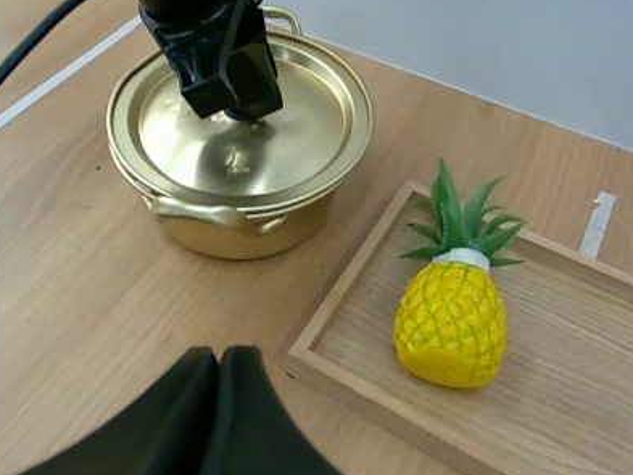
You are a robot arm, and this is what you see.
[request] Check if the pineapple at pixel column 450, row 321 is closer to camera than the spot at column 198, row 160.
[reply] Yes.
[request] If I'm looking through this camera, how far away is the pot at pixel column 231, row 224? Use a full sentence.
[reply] The pot at pixel column 231, row 224 is at a depth of 33.9 centimetres.
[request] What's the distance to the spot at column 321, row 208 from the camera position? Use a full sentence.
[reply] Measured from the camera, the spot at column 321, row 208 is 40.0 centimetres away.
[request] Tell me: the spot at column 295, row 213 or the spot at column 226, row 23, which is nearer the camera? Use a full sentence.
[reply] Of the spot at column 295, row 213 and the spot at column 226, row 23, the one in front from the camera's view is the spot at column 226, row 23.
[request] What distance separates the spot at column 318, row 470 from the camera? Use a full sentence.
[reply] In this image, the depth of the spot at column 318, row 470 is roughly 7.3 centimetres.
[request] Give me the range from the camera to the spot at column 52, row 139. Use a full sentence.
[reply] The camera is separated from the spot at column 52, row 139 by 48.2 centimetres.
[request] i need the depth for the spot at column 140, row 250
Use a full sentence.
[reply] Looking through the camera, the spot at column 140, row 250 is about 41.8 centimetres away.
